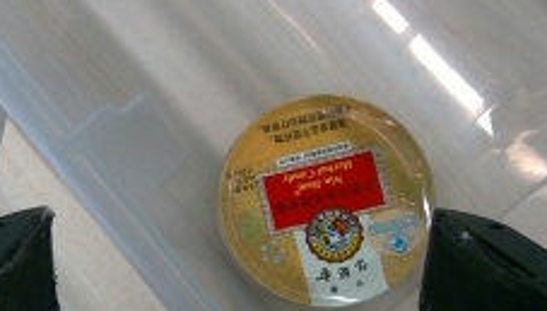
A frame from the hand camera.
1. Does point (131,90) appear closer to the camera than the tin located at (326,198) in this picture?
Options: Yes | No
No
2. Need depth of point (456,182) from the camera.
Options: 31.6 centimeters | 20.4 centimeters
20.4 centimeters
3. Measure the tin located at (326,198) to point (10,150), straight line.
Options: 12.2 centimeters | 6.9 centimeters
12.2 centimeters
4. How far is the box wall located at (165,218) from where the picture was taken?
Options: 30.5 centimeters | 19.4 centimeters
19.4 centimeters
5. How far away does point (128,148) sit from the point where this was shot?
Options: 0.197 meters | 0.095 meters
0.197 meters
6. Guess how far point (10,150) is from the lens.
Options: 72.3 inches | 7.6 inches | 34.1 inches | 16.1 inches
7.6 inches
